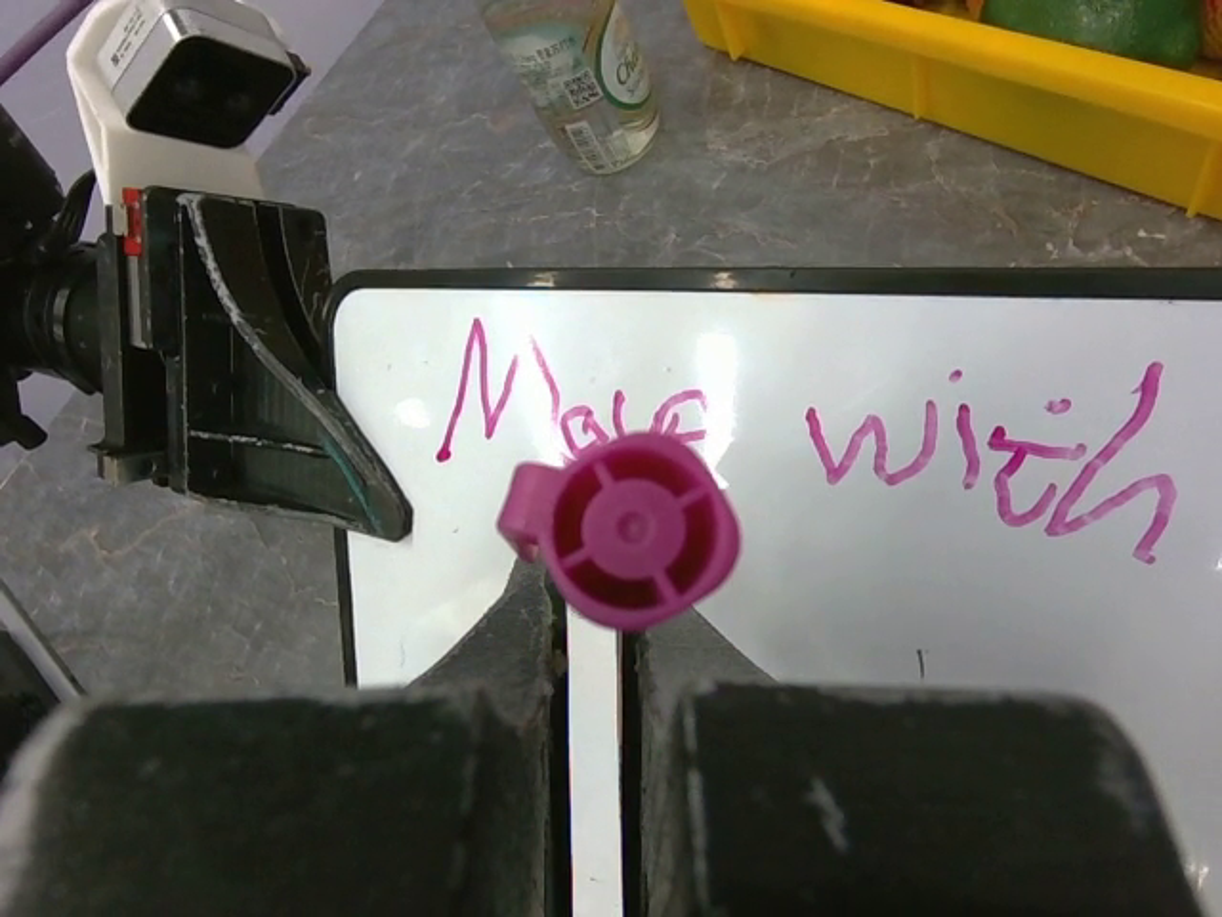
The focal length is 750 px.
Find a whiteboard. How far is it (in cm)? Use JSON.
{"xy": [974, 488], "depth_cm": 15.5}
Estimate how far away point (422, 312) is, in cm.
22.3
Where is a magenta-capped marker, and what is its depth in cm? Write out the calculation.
Location: (634, 526)
Endpoints: (557, 587), (692, 452)
Size in the image = sqrt((692 - 557)**2 + (587 - 452)**2) = 191 px
Physical size ~ 1.7 cm
Depth = focal length * physical size / size in the image = 750 * 1.7 / 191 = 6.7 cm
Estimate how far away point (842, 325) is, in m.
0.164
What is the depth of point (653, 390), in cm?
18.9
